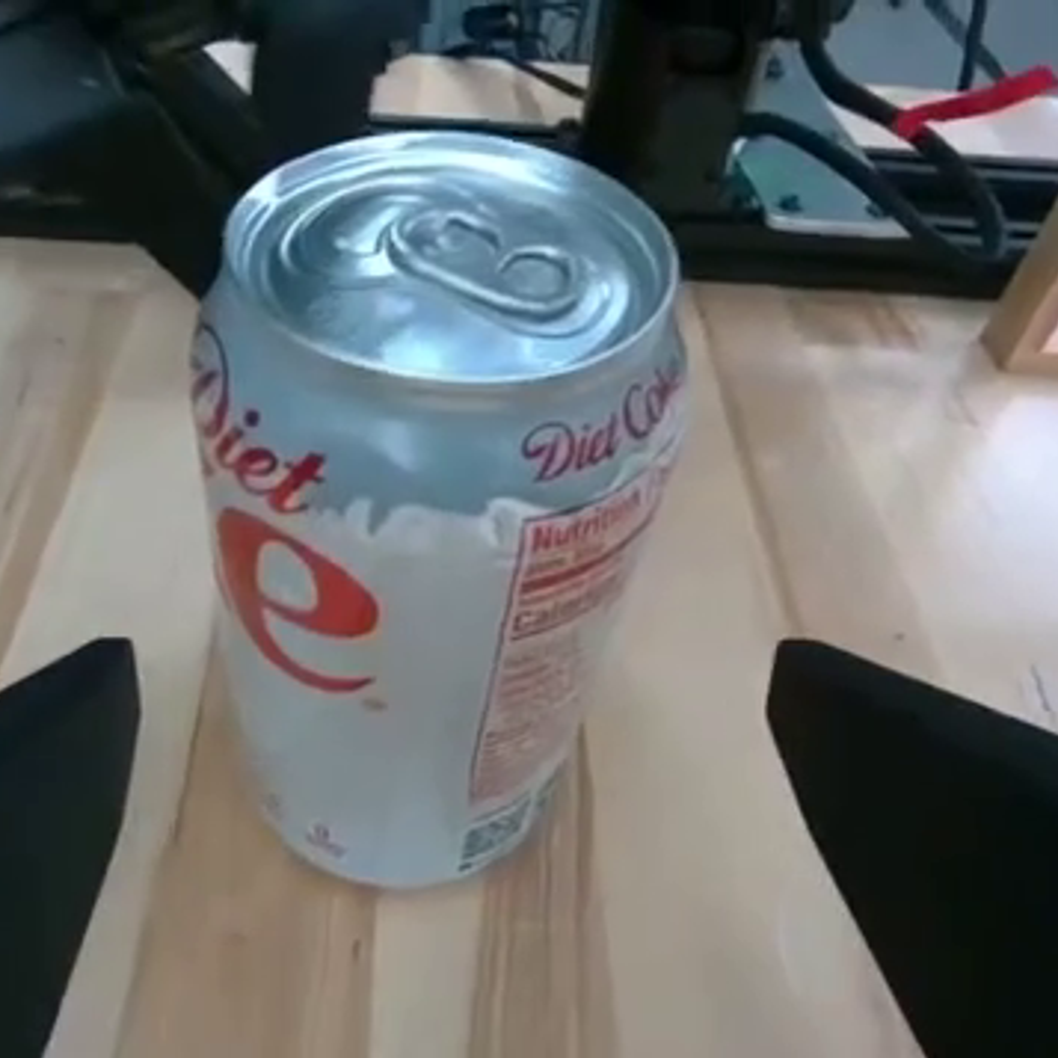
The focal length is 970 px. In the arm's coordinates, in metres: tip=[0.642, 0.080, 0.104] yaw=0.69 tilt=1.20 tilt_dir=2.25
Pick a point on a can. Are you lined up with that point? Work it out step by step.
Can: pixel (440, 534)
Spot straight below the gripper: (434, 1011)
Gap right in the image ~ -0.005 m
Gap up in the image ~ 0.013 m
Image right, in the arm's axes = (cos(yaw), sin(yaw)) = (cos(0.69), sin(0.69)) = (0.771, 0.637)
Image up, in the arm's axes = (-sin(yaw), cos(yaw)) = (-0.637, 0.771)
Move = gap right * image right + gap up * image up = -0.005 * (0.771, 0.637) + 0.013 * (-0.637, 0.771) = (-0.012, 0.007) m
Goal = tip + move = (0.642, 0.080) + (-0.012, 0.007) = (0.630, 0.087) m
Distance to move = sqrt((-0.012)**2 + 0.007**2) = 0.014 m
Lined up (within 0.02 m)? 0.014 < 0.02, so yes
